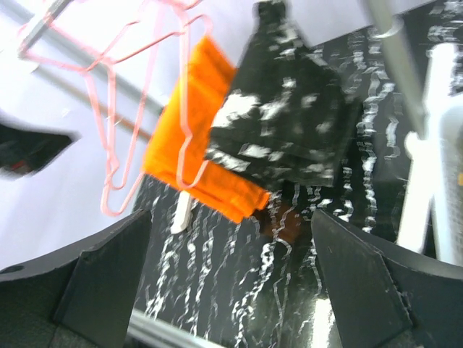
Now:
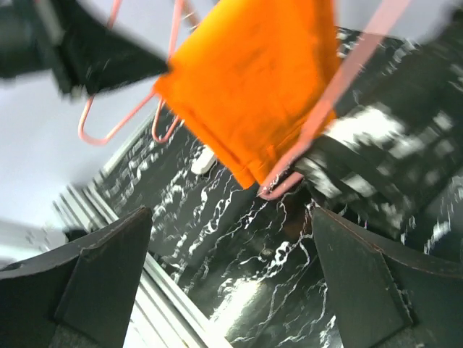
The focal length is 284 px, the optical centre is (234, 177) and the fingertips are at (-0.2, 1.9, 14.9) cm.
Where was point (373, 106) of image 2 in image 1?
[231, 93]
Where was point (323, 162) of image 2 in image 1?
[215, 144]
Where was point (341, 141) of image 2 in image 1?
[219, 125]
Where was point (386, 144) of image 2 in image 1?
[253, 113]
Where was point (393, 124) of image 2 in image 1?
[250, 98]
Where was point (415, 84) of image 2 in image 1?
[251, 68]
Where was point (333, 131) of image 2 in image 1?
[214, 123]
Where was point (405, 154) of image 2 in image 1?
[272, 115]
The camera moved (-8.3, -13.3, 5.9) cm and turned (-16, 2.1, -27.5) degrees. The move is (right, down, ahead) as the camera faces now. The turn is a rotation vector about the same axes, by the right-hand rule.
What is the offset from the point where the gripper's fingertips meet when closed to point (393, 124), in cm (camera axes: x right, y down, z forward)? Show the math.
Match in image 1: (250, 98)
Lens distortion: small
Without the rotation = (250, 98) rotated by (16, -2.1, 27.5) degrees = (300, 23)
Disparity in y = 23 - 124 = -101 px
Pixels from centre = 23 - 177 = -154 px
Depth = (focal length × move down - pixels from centre × move ahead) / disparity = (284 × (-13.3) - (-154) × 5.9) / (-101) = (-3777.2 - (-908.6)) / (-101) = -2868.6 / (-101) = 28.4 cm
Right of the camera ≈ 16.1 cm
Down from the camera ≈ -5.3 cm
From the fingertips = (right, down, depth) - fingertips = (16.1, -5.3, 28.4) - (-0.2, 1.9, 14.9) = (16.3, -7.2, 13.5) cm
Would the fingertips close on that exact spot? no
